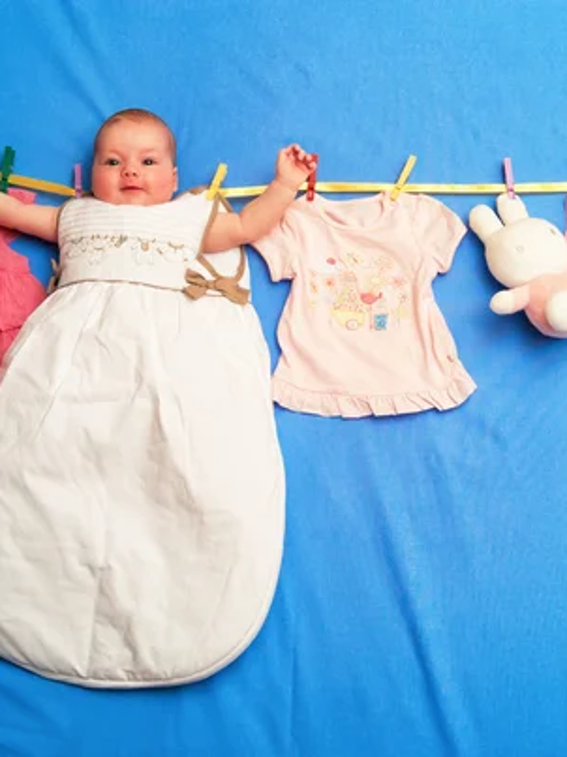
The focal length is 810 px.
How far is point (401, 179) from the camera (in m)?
1.363
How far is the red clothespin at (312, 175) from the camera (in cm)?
135.4
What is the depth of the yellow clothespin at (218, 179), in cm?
134.4
